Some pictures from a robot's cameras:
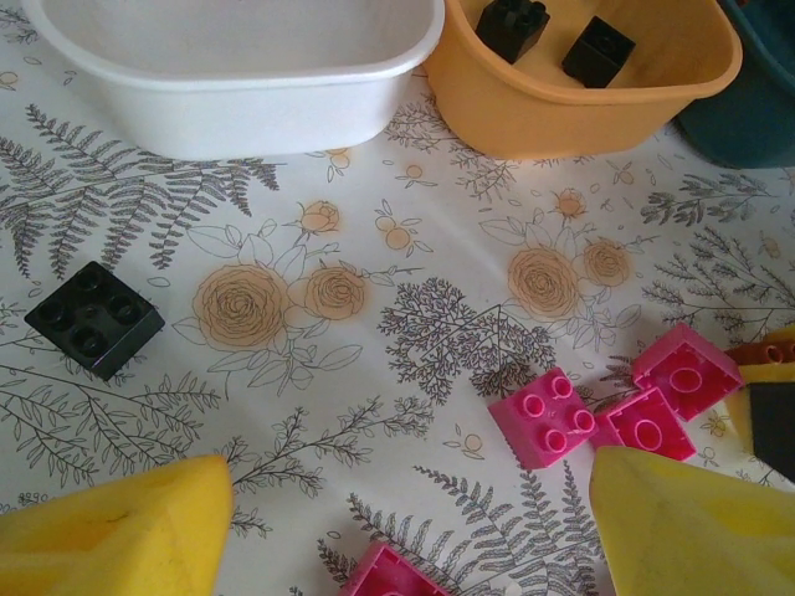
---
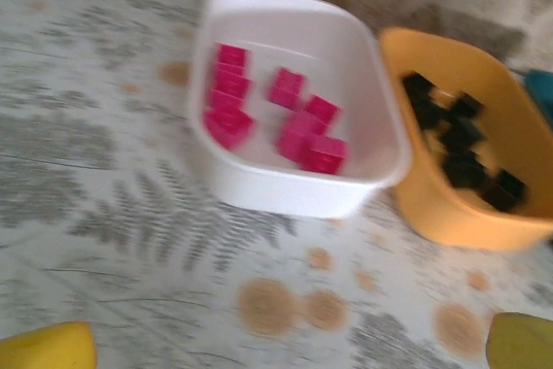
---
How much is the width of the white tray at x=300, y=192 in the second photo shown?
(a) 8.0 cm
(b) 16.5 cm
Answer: b
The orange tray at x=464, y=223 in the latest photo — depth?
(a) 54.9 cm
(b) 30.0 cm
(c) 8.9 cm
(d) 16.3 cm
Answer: b
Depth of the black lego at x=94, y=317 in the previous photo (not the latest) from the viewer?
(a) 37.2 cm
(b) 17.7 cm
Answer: b
